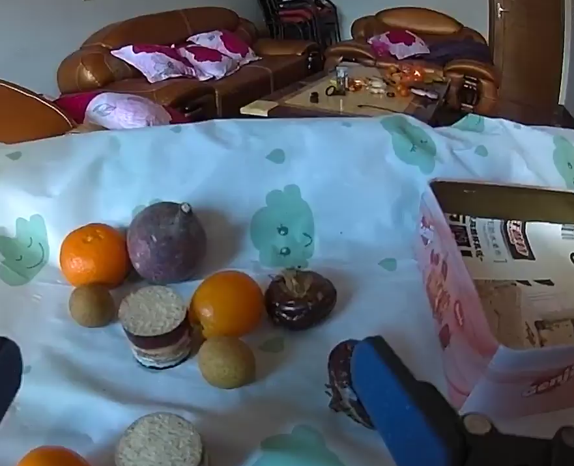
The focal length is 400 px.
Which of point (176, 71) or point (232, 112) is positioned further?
point (232, 112)

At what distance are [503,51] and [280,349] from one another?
4.562 m

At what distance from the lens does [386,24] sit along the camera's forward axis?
11.544 feet

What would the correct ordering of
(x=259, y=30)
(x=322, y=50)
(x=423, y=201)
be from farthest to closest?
(x=259, y=30), (x=322, y=50), (x=423, y=201)

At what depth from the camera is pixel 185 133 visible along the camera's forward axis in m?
0.292

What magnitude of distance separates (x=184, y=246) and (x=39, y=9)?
8.601 feet

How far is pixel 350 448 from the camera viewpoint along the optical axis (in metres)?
0.154

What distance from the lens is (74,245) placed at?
0.220 meters

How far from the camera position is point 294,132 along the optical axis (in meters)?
0.296

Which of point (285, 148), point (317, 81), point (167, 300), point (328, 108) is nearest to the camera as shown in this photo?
point (167, 300)

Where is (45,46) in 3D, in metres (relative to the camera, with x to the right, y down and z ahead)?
(-1.475, -1.226, 2.005)

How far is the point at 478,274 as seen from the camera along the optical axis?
25.0 cm

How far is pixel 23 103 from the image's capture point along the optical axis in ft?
3.061

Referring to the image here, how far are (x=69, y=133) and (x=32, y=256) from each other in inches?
35.51

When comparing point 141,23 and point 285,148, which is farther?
point 141,23

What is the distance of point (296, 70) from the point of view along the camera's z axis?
10.258 ft

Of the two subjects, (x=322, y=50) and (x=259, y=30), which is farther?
(x=259, y=30)

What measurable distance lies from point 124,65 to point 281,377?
2.444 meters

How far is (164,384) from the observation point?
179mm

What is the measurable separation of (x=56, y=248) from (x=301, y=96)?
172.2cm

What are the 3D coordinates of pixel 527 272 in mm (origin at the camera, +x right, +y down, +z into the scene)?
(178, 28, 252)

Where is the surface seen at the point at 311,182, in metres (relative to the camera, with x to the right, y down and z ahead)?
(0.018, -0.035, 0.283)

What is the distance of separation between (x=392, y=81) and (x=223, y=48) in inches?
55.20
